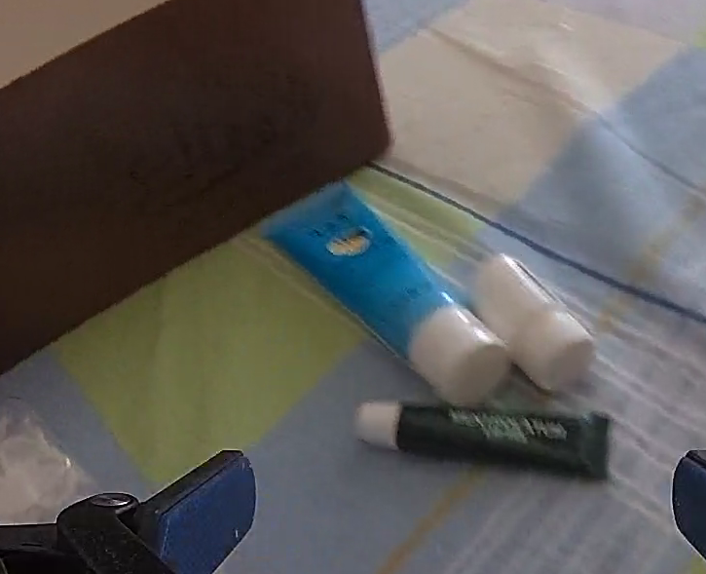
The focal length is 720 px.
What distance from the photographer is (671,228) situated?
0.279 m

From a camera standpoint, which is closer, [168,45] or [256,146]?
[168,45]

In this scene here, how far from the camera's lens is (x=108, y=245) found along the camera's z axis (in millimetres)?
309

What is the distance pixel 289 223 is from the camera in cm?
33.4

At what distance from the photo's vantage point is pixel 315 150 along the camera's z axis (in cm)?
33.5

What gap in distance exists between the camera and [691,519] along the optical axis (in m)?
0.117

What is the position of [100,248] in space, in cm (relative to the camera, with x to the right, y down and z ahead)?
(-11.2, -1.6, 30.8)

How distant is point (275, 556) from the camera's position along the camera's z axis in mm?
229

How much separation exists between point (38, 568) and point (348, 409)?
18.4cm

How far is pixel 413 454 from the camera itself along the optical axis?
0.242 metres

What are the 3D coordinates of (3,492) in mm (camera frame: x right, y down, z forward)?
(-137, 78, 250)

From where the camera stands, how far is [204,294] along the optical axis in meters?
0.320

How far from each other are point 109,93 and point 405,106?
16.8 cm

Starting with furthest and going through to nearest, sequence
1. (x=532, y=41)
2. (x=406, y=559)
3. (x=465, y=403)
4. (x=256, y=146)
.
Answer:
(x=532, y=41) → (x=256, y=146) → (x=465, y=403) → (x=406, y=559)

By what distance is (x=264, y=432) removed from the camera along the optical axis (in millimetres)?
264

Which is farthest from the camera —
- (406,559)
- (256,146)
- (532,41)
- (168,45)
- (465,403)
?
(532,41)

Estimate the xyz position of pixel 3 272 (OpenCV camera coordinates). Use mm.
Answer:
(-152, -6, 289)

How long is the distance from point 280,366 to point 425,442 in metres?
0.073

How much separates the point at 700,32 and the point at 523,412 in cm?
26.9

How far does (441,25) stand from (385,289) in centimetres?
23.2

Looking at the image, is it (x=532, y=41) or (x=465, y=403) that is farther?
(x=532, y=41)

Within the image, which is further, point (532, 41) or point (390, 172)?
point (532, 41)

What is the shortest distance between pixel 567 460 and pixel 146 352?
0.591 feet
